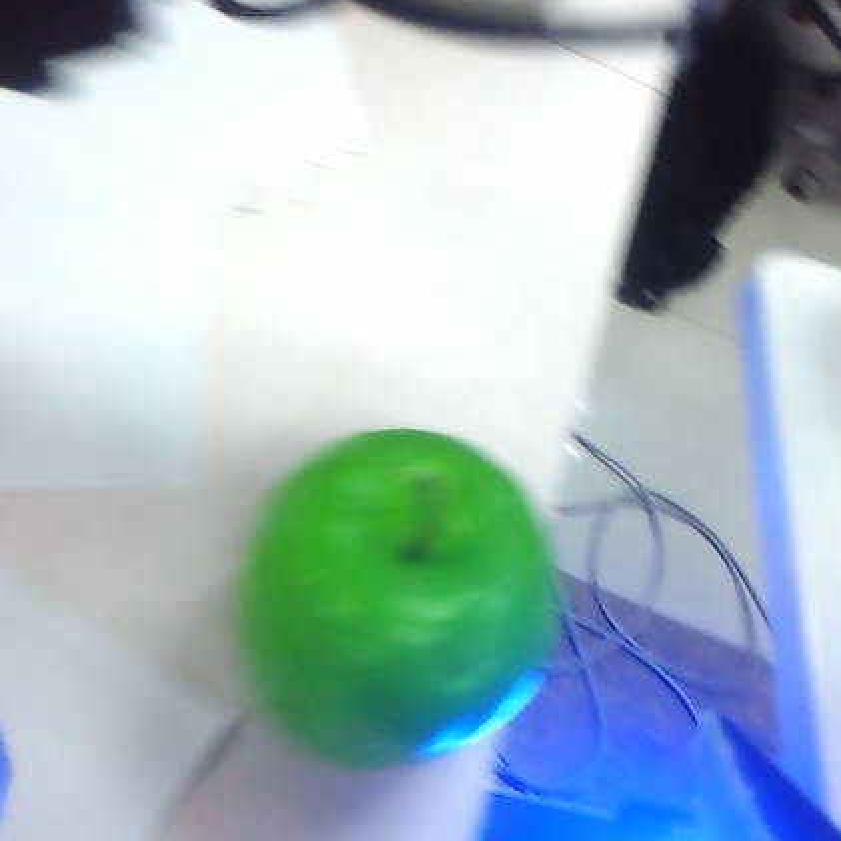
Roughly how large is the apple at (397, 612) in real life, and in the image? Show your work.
Real size ≈ 7.8 cm
Opposite edges: (353, 436), (433, 754)
Size in the image = √((433 - 353)² + (754 - 436)²) = 328 px
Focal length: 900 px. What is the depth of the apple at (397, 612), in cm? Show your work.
Depth = focal length × real size / size in the image = 900 × 7.8 / 328 = 21.4 cm
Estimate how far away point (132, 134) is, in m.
0.361
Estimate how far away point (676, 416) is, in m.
1.480
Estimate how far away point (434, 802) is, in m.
0.241
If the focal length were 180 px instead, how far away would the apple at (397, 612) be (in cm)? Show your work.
Depth = focal length × real size / size in the image = 180 × 7.8 / 328 = 4.3 cm
